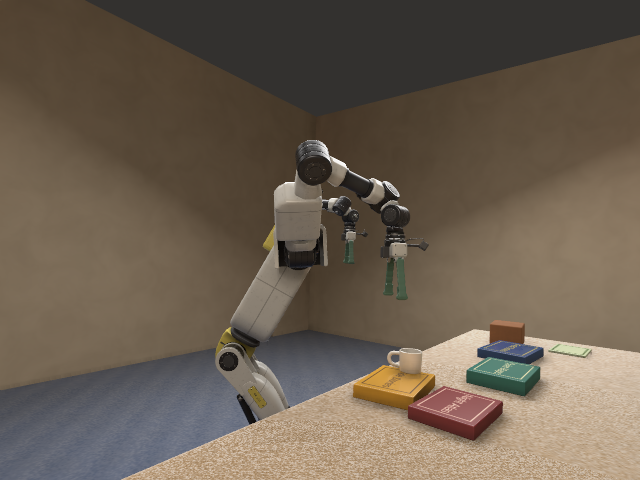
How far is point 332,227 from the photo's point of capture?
6.47 meters

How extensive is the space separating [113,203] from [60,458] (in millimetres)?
2564

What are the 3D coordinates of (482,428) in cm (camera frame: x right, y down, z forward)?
(34.6, 40.1, 80.8)

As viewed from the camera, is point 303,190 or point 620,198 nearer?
point 303,190

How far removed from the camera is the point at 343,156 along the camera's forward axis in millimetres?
6419

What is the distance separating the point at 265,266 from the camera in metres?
1.47

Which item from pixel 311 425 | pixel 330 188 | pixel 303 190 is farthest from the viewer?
pixel 330 188

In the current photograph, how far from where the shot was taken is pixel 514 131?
480.0 centimetres

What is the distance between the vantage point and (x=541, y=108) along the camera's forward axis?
15.186 ft

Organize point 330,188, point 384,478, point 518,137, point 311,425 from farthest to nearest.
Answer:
point 330,188
point 518,137
point 311,425
point 384,478

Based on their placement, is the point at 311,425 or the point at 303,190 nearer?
the point at 311,425

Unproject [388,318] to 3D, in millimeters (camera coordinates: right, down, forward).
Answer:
(1033, 1184, 5727)

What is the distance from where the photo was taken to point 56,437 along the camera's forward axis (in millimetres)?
2558

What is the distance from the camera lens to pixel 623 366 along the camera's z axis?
140.7 cm

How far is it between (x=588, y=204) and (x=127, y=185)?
203.35 inches

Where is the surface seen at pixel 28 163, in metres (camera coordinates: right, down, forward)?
(-2.688, -0.705, 3.502)

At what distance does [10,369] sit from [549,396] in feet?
13.79

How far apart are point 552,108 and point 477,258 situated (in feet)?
6.58

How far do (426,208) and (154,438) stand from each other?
4.31 m

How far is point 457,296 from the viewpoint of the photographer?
5116 millimetres

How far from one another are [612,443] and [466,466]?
362mm

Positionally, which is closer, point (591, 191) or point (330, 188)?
point (591, 191)

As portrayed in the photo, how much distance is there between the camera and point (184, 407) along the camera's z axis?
3131mm
